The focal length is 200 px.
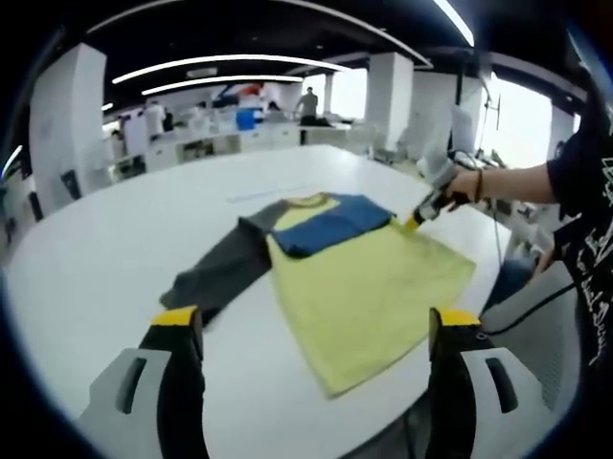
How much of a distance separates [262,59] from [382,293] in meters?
6.684

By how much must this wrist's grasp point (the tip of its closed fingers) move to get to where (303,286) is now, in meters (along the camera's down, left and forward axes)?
(0.041, 0.014, 0.165)

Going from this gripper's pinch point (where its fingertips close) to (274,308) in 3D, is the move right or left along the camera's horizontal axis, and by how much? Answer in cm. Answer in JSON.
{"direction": "left", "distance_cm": 5.1}

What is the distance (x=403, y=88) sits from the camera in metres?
3.536

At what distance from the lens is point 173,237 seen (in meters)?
0.364

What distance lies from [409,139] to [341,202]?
15.870 feet

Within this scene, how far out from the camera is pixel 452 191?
324 mm

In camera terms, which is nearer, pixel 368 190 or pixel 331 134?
pixel 368 190

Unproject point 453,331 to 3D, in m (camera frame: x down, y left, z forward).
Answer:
(0.051, -0.066, 0.070)

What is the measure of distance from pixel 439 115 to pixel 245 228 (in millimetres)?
5226

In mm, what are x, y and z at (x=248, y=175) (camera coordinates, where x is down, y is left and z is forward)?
(-181, 242, 707)

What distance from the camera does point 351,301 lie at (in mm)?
269

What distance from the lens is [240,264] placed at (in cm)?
31.3

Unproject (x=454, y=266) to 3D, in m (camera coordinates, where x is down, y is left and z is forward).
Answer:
(0.084, -0.282, 0.331)

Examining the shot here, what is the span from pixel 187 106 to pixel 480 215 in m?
7.215

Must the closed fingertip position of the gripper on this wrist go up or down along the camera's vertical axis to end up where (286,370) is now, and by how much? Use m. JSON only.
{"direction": "down", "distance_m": 0.110}

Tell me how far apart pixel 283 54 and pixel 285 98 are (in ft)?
6.117

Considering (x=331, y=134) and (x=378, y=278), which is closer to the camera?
(x=378, y=278)

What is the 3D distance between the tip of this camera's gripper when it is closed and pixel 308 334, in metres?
0.130

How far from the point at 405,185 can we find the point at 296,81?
7044 millimetres

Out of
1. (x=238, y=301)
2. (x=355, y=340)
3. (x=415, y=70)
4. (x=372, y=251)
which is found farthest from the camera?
(x=415, y=70)

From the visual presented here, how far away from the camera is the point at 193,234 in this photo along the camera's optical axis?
0.380m

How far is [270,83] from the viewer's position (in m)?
5.458

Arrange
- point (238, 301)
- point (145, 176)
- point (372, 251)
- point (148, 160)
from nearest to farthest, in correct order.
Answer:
1. point (238, 301)
2. point (372, 251)
3. point (145, 176)
4. point (148, 160)

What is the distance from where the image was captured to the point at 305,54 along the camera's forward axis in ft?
13.914

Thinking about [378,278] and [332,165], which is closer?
[378,278]

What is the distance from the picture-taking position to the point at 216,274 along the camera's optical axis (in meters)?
0.284
